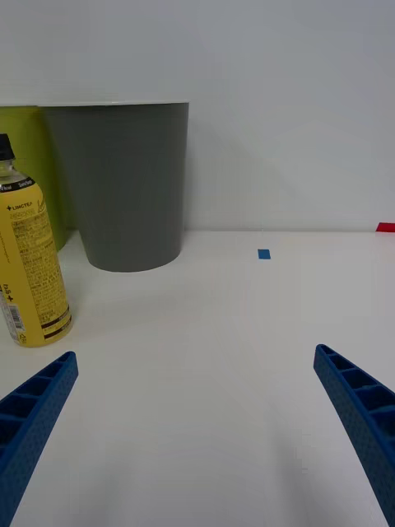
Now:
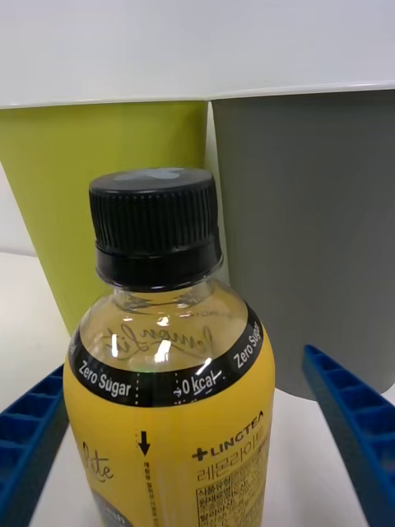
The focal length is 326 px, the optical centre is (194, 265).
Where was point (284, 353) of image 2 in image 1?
[103, 247]
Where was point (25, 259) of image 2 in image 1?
out of view
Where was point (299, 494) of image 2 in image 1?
[104, 302]
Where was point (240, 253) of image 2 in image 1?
[70, 191]
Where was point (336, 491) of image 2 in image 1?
[122, 298]
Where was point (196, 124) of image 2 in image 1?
[39, 119]
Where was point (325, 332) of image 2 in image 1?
[118, 228]
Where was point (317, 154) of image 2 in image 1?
[85, 133]
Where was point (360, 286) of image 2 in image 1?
[126, 199]
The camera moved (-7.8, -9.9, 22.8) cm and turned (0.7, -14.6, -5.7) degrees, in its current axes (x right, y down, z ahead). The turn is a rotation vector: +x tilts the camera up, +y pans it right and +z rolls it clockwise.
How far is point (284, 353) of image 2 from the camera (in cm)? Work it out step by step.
Match in image 1: (103, 247)
Lens distortion: small
Corrected for the turn = (103, 247) rotated by (-0.7, 14.6, 5.7) degrees = (190, 247)
Shift in y = 247 - 353 = -106 px
Pixels from centre = 247 - 265 = -18 px
Depth = (focal length × move down - pixels from centre × move ahead) / shift = (326 × (-9.9) - (-18) × 22.8) / (-106) = (-3227.4 - (-410.4)) / (-106) = -2817 / (-106) = 26.6 cm
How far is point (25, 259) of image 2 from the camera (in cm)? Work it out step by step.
Match in image 1: out of view, so can't triangulate
Depth by eye ≈ 55.3 cm
